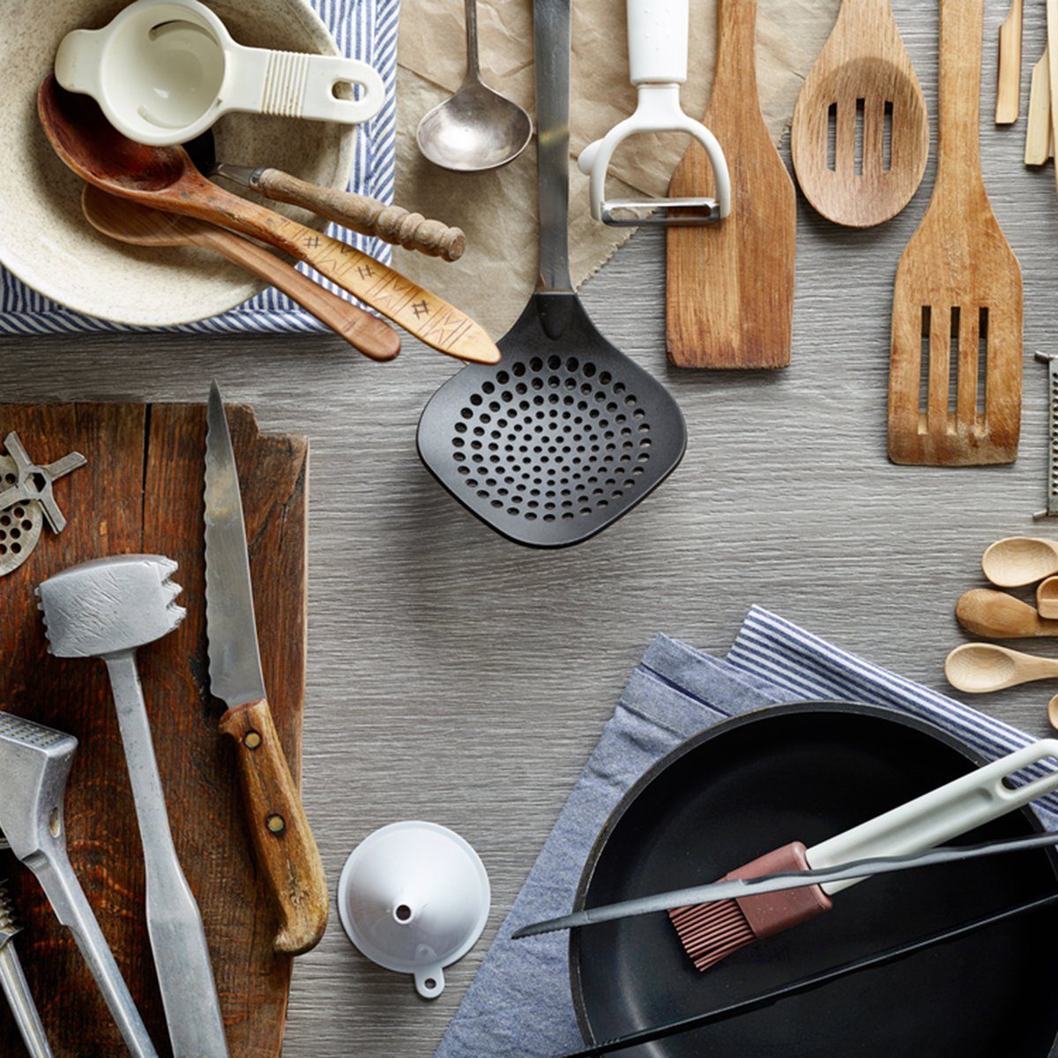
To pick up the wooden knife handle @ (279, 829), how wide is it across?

1.0 inches, roughly.

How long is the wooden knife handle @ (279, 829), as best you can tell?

Around 4.6 inches long.

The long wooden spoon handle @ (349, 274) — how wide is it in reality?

Somewhere near 0.7 inches.

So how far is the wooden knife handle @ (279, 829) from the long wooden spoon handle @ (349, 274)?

That's roughly 10.1 inches.

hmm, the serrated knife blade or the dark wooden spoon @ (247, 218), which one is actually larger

I think the dark wooden spoon.

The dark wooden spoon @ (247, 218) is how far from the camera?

It's about 31.3 inches away.

